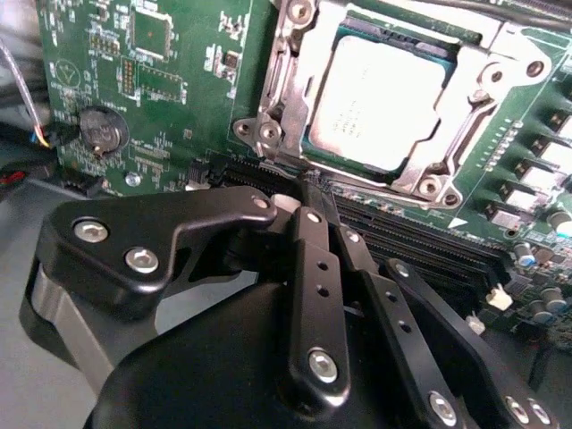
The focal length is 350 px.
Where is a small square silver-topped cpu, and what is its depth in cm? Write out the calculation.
Location: (382, 89)
Endpoints: (361, 163), (398, 49)
Size in pixels = √((398 − 361)² + (163 − 49)²) = 120 px
Actual size ≈ 4.3 cm
Distance from the camera = focal length × actual size / size in pixels = 350 × 4.3 / 120 = 12.5 cm
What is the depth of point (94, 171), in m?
0.19
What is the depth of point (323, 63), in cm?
12.7
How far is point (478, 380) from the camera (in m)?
0.08
